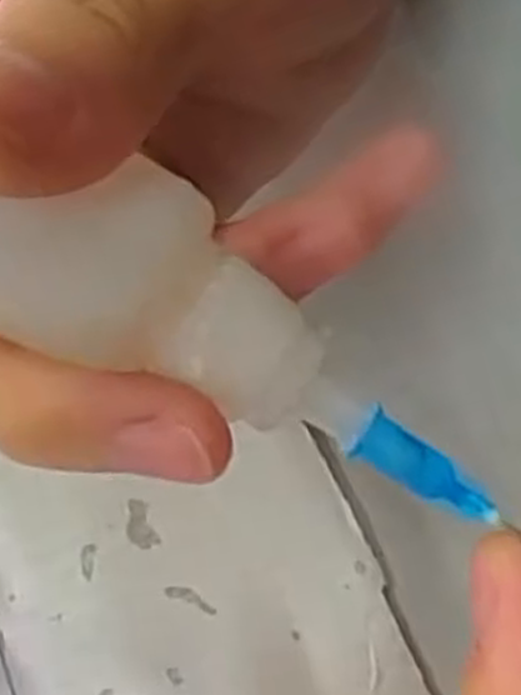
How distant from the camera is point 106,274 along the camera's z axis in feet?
0.329

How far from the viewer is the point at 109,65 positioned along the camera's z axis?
98 millimetres

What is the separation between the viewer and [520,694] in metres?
0.111

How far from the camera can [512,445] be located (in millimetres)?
192
